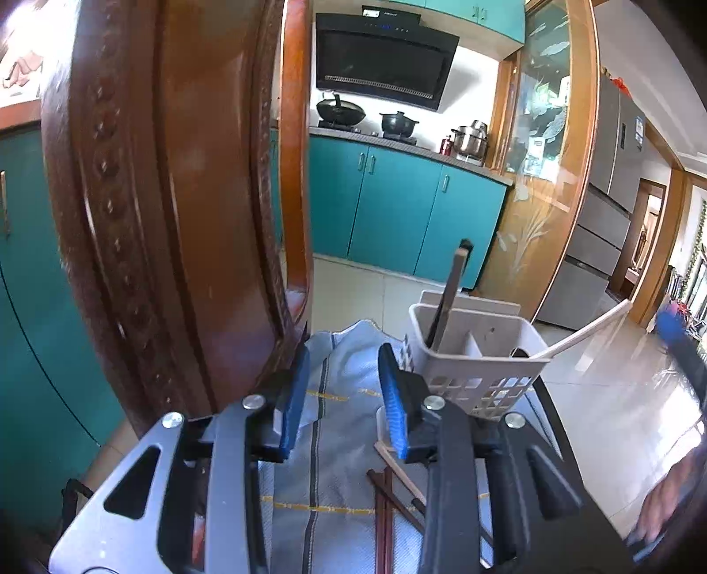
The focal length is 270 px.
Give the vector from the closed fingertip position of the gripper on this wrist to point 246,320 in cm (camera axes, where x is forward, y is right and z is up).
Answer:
(4.5, -6.5, 1.1)

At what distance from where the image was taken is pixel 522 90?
3.696 feet

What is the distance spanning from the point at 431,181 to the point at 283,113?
4.396ft

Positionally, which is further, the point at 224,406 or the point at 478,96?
the point at 478,96

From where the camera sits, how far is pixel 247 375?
0.573ft

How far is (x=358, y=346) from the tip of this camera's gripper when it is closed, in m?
0.26

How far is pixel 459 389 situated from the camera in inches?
7.58

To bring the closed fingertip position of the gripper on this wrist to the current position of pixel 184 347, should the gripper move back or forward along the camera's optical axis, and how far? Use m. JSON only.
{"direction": "back", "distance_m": 0.027}

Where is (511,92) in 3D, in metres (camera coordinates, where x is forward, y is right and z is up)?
(1.268, 1.201, 1.366)

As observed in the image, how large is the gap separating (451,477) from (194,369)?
0.12m

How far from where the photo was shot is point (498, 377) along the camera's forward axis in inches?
7.30

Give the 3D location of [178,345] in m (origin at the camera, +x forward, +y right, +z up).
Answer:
(0.099, -0.070, -0.026)

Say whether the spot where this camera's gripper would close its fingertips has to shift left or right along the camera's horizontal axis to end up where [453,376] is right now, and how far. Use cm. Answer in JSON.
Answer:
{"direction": "right", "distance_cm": 8.4}

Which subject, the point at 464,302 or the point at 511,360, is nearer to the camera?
the point at 511,360

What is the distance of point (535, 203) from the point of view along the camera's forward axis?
3.479ft

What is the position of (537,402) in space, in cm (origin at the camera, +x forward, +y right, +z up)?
(31.2, 30.3, -18.3)

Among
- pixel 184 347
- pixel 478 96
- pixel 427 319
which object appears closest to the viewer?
pixel 184 347

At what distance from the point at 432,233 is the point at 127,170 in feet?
5.25

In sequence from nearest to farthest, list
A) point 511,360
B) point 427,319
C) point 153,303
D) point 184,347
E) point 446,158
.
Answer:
point 153,303, point 184,347, point 511,360, point 427,319, point 446,158

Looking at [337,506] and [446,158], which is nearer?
[337,506]

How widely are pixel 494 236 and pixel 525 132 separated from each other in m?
0.72

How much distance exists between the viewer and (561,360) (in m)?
1.17

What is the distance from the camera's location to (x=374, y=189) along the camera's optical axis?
4.773ft

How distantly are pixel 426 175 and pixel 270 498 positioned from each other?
153.8cm

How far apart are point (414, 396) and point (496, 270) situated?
158.1 centimetres

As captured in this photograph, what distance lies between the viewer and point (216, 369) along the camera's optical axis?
13.3 cm

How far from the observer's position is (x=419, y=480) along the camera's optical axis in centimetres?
21.7
